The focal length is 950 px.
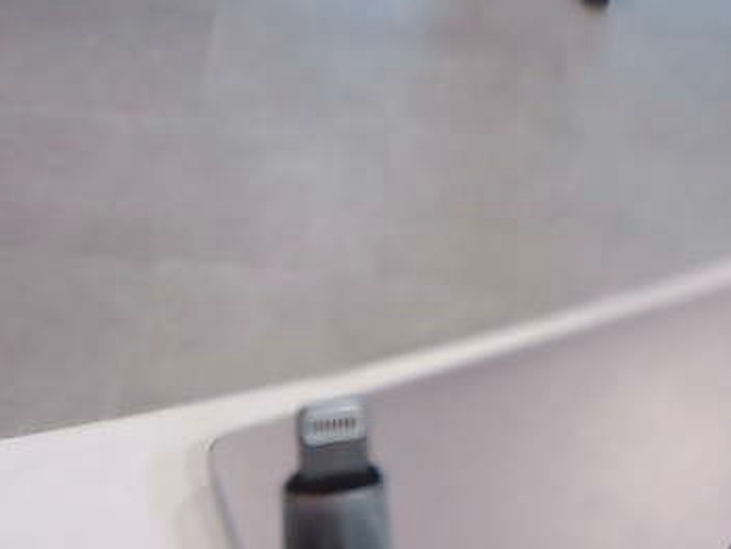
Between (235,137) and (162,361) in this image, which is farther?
(235,137)

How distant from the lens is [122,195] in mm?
1417

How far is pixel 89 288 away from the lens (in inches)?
50.90

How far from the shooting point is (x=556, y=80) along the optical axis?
1.67 m

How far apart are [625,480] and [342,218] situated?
3.634 ft

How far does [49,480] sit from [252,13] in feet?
5.01

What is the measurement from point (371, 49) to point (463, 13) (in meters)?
0.22

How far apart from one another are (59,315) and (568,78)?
95.0cm

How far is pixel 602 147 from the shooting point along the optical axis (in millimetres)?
1552

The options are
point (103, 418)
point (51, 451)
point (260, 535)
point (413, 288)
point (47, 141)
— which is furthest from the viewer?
point (47, 141)

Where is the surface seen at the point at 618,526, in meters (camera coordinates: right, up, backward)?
(0.083, -0.083, -0.304)

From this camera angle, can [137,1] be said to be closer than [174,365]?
No

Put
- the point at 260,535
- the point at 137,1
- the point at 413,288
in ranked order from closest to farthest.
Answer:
the point at 260,535 → the point at 413,288 → the point at 137,1

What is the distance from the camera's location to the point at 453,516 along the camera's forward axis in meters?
0.30

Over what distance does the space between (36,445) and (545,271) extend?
1087mm

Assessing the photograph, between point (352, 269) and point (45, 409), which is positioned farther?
point (352, 269)

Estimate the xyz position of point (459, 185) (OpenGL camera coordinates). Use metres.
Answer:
(0.146, 0.138, -1.472)

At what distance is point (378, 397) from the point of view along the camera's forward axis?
334mm

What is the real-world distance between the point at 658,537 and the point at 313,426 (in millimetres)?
246

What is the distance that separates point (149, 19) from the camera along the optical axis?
171.9 cm

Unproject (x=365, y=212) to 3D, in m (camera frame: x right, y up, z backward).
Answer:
(0.000, 0.092, -1.419)

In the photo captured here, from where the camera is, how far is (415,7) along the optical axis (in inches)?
71.04

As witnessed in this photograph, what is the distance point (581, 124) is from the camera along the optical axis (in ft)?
5.22
